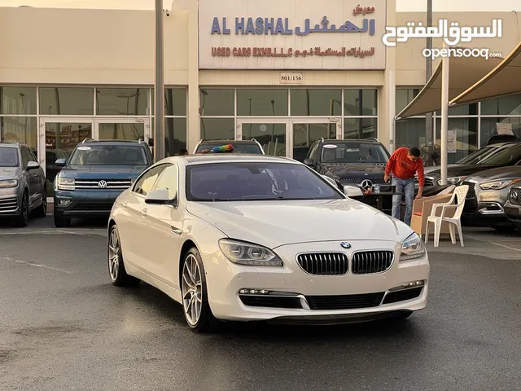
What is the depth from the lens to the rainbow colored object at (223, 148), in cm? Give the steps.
Edge pixels: (210, 150), (233, 149)
Real size across the view ≈ 39.4 cm
Size in pixels = sqrt((233 - 210)^2 + (150 - 149)^2) = 23 px
Focal length ≈ 750 px
Distance from the camera = focal length * real size / size in pixels = 750 * 39.4 / 23 = 1284.8 cm
